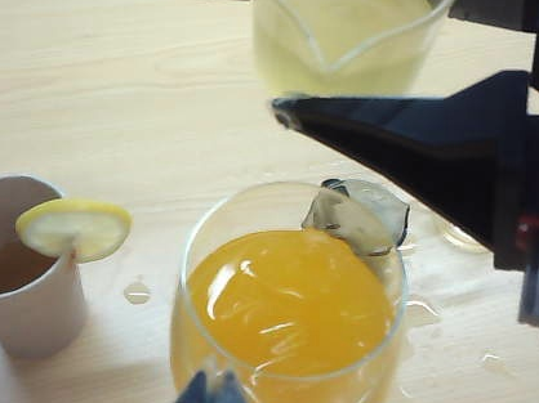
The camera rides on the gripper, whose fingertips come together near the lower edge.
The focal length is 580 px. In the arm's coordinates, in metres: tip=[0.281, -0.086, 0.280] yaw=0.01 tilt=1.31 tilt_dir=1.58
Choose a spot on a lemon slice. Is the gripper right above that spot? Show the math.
Lemon slice: pixel (75, 225)
Where the gripper would land: below the image
Offset right in the image ≈ -0.086 m
Offset up in the image ≈ 0.143 m
Image right, in the arm's axes = (cos(yaw), sin(yaw)) = (cos(0.01), sin(0.01)) = (1.000, 0.010)
Image up, in the arm's axes = (-sin(yaw), cos(yaw)) = (-0.010, 1.000)
Move = offset right · image right + offset up · image up = -0.086 · (1.000, 0.010) + 0.143 · (-0.010, 1.000) = (-0.087, 0.142) m
New position = tip + move = (0.281, -0.086) + (-0.087, 0.142) = (0.194, 0.056) m
Distance to move = √((-0.087)² + 0.142²) = 0.167 m
Lined up (within 0.02 m)? 0.167 ≥ 0.02, so no
